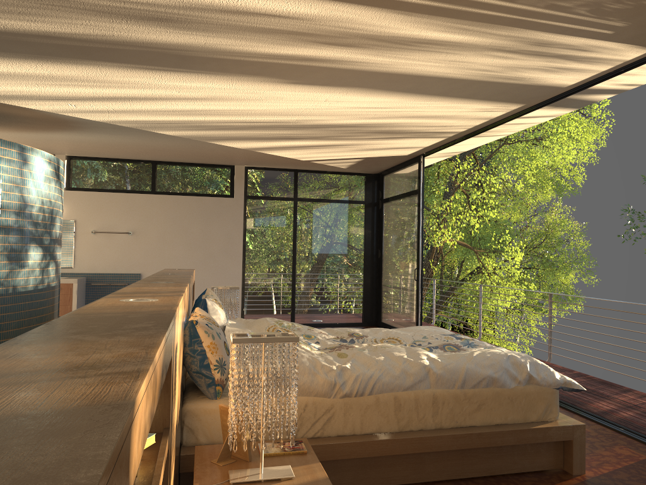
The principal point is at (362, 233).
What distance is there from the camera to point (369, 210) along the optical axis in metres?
9.12

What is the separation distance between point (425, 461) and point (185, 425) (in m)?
1.21

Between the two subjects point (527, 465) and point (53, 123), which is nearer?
point (527, 465)

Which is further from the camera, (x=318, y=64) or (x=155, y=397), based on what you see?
(x=318, y=64)

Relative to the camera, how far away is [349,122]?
453 cm

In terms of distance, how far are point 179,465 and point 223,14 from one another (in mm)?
1974

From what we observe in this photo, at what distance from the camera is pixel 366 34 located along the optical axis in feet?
8.24

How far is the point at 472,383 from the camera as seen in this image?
117 inches

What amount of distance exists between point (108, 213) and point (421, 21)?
22.2ft

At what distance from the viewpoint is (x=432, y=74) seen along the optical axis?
3.35 m

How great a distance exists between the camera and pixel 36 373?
862 millimetres

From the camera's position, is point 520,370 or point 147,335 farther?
point 520,370

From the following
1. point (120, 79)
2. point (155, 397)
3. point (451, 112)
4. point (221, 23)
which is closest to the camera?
point (155, 397)

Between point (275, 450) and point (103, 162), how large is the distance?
6.92 m

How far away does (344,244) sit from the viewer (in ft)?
29.5

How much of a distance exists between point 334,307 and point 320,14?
701 cm

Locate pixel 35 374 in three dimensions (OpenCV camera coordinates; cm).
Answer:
(-50, 22, 86)

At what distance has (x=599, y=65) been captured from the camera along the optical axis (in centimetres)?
370

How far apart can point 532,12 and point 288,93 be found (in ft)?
4.86

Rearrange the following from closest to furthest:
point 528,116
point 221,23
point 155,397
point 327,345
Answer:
point 155,397, point 221,23, point 327,345, point 528,116

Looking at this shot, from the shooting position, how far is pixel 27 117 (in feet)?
11.1

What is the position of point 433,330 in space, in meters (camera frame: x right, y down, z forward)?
(0.54, 0.73, 4.24)

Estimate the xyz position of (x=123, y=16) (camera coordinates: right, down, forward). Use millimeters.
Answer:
(-856, -779, 2000)
